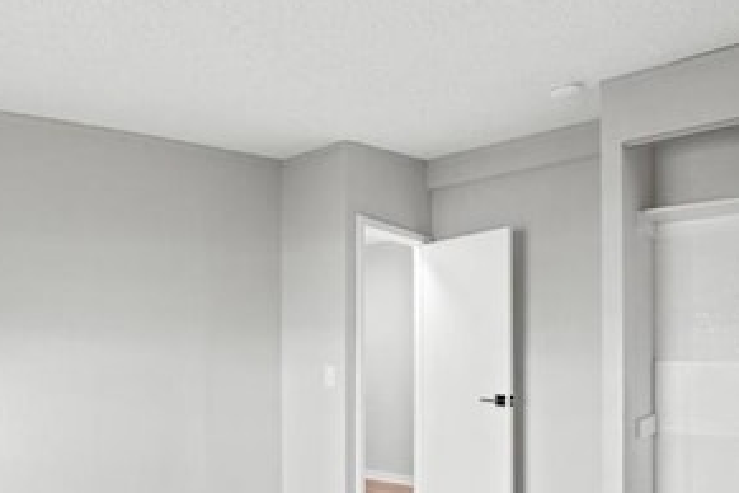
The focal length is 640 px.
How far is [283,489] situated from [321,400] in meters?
0.67

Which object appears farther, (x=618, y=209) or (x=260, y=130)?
(x=260, y=130)

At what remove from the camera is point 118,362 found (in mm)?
3235

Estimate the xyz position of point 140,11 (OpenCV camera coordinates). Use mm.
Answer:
(-753, -748, 2267)

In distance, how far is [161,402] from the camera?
3372 mm

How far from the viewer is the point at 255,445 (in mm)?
3794

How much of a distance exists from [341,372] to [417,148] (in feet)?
4.76

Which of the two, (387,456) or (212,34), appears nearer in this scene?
(212,34)

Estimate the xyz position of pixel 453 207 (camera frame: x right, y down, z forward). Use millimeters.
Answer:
(562, -230, 4430)

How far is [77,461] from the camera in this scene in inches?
118

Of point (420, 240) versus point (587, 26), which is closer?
point (587, 26)

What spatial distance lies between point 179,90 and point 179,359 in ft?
4.65

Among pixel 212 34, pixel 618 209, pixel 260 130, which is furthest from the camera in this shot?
pixel 260 130

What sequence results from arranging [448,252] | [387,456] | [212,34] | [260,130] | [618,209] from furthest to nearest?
[387,456]
[448,252]
[260,130]
[618,209]
[212,34]

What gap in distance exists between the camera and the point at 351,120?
11.4 feet

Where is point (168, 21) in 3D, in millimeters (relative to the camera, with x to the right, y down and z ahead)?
(-684, -741, 2343)

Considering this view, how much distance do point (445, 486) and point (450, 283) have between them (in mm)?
1357

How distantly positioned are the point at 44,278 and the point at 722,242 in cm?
330

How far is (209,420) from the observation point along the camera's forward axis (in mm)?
3578

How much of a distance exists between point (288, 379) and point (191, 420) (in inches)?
27.4

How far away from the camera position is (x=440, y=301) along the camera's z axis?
432cm

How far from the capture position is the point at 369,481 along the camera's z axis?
20.5 ft

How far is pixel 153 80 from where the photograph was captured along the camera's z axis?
2819 millimetres
